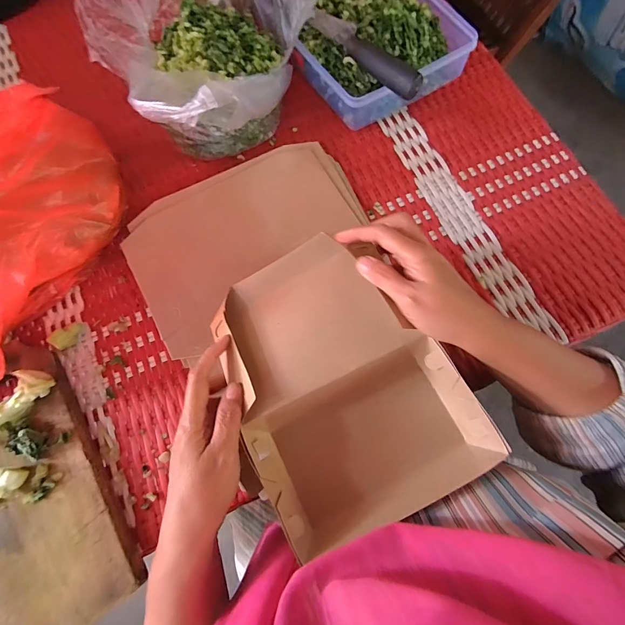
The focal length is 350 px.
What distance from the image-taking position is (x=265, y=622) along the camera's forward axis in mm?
222

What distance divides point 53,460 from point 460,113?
0.613 metres

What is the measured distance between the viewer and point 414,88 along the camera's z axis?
0.374m

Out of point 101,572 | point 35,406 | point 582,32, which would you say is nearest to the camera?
point 101,572

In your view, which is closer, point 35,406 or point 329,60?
point 35,406

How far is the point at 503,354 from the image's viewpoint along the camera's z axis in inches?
11.04

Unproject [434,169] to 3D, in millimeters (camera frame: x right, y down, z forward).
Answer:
(153, -180, 440)

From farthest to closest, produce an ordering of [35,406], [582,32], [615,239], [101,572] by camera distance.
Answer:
[582,32] → [615,239] → [35,406] → [101,572]

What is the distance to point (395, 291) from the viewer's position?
27.9cm

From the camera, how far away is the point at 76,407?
1.195 feet

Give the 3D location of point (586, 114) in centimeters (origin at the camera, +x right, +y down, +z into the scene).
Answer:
(109.3, -78.9, 139.4)

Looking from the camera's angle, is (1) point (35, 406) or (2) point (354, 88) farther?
(2) point (354, 88)

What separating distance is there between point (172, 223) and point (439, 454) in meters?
0.379

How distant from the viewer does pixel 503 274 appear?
39.4cm

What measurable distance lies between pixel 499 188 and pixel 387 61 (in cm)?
19.7

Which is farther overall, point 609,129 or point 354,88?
point 609,129

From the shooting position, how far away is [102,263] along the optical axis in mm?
423

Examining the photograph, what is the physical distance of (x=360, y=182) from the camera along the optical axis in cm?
43.9

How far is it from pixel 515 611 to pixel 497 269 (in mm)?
312

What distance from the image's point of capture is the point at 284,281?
0.340 m

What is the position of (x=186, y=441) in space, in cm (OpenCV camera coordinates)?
(-9.7, 9.9, 26.9)

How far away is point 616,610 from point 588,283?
32.4cm

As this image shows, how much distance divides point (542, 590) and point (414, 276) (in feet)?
0.671
